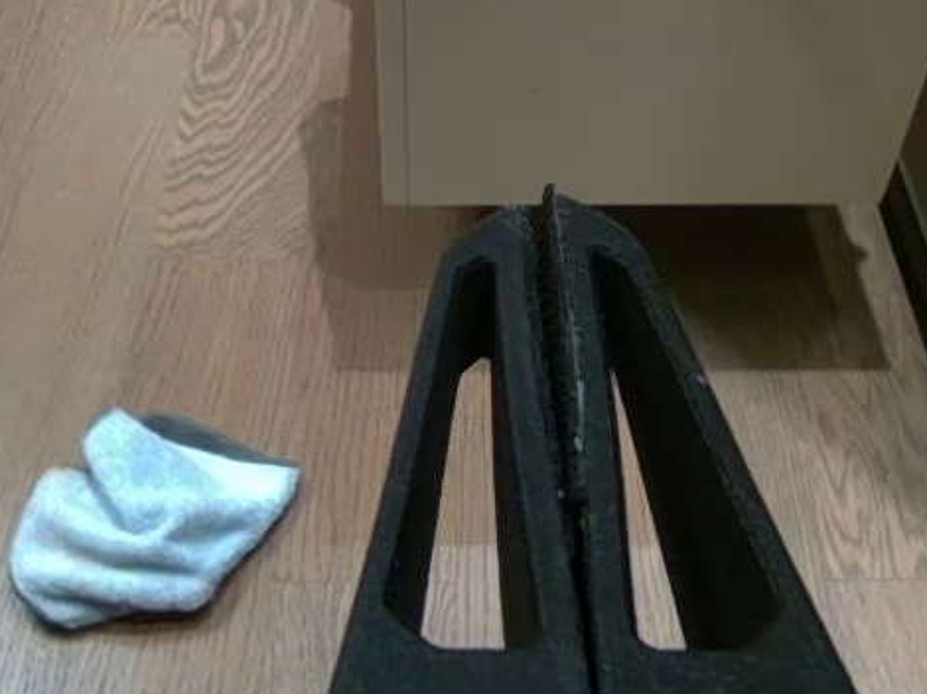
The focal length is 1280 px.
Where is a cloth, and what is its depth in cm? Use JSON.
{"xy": [148, 545], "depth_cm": 82.3}
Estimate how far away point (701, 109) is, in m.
0.893
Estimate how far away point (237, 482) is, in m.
0.878
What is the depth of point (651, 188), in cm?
94.4
